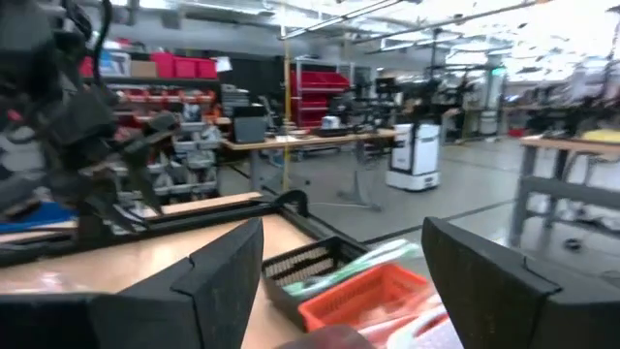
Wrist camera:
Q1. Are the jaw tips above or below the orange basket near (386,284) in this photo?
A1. above

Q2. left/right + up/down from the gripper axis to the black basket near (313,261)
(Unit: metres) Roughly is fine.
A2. 0.01 metres left; 0.23 metres down

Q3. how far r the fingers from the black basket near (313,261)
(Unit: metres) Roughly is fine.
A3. approx. 0.38 metres

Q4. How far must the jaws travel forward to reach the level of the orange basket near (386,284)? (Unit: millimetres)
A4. approx. 238 millimetres

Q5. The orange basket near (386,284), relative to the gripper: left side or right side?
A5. right

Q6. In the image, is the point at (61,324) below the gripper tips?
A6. yes

